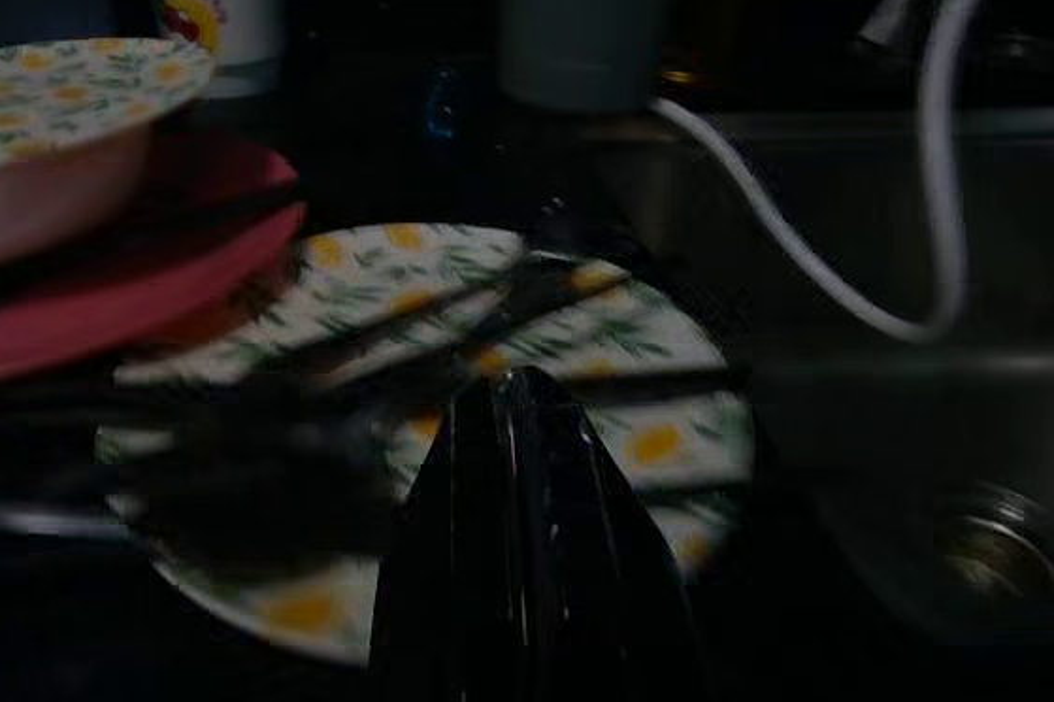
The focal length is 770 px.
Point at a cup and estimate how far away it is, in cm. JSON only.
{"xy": [217, 2], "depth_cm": 46.9}
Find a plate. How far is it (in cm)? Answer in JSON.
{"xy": [364, 272], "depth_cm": 31.1}
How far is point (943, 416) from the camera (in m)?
0.567
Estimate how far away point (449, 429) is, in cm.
9.5
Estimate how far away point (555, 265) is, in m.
0.311
